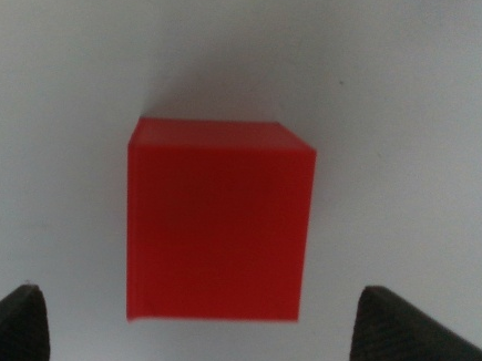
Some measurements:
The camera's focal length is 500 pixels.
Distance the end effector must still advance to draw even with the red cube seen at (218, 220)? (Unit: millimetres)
approx. 26 millimetres
